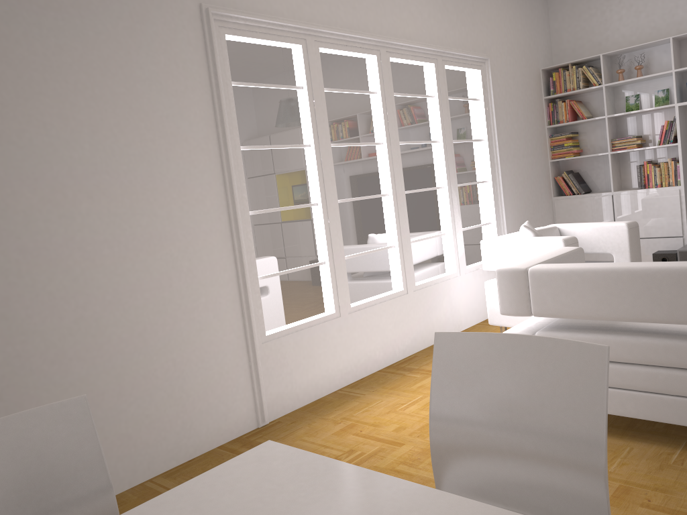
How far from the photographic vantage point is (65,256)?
9.24ft

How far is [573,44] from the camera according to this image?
681 centimetres

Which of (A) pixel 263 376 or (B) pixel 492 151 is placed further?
(B) pixel 492 151

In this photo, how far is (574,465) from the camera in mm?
1380

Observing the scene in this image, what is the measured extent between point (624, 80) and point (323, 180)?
3886mm

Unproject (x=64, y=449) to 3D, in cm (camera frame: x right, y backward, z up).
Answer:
(-67, -142, -49)

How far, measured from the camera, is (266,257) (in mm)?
3776

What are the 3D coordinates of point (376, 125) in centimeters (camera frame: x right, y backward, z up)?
(26, -463, 93)

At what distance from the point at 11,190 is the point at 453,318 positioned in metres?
3.68

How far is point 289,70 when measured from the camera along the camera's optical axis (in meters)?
3.98

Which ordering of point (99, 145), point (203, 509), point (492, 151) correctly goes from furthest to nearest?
point (492, 151) → point (99, 145) → point (203, 509)

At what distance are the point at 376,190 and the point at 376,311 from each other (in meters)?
0.93

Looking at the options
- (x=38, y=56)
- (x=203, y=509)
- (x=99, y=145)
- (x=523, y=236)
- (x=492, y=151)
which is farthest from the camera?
(x=492, y=151)

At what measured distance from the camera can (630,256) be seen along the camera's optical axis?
483 cm

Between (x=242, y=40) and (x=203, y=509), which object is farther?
(x=242, y=40)

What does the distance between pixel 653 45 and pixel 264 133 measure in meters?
4.53

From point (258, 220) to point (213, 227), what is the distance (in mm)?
382

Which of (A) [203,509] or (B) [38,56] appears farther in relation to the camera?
(B) [38,56]

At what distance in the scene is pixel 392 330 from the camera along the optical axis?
4.61 meters

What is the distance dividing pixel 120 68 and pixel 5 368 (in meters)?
1.55

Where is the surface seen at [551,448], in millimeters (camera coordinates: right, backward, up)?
(498, -1426, -489)

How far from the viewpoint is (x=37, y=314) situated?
272 centimetres

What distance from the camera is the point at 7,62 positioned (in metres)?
2.66
